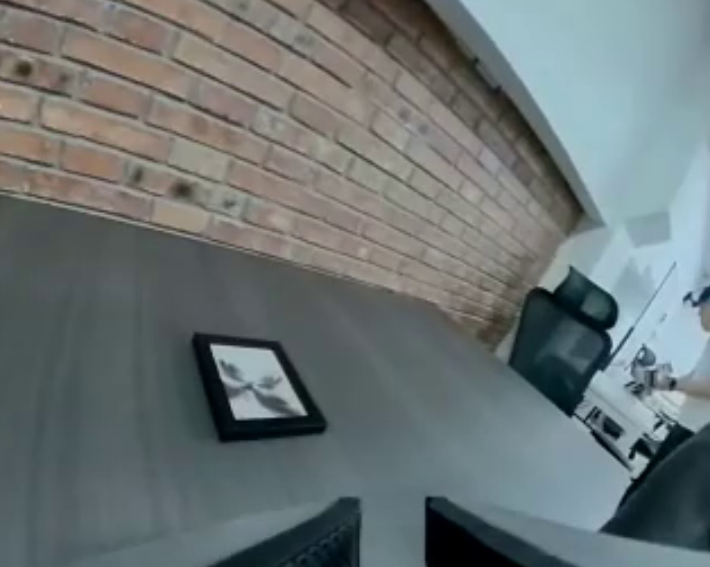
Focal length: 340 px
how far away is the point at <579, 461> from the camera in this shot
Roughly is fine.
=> Roughly 0.54 metres from the viewpoint.
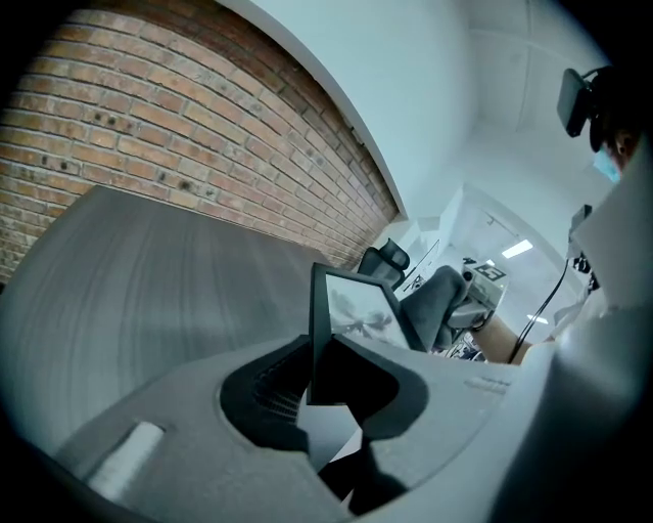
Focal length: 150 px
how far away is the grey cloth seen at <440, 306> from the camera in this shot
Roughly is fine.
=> Roughly 0.16 metres from the viewpoint.
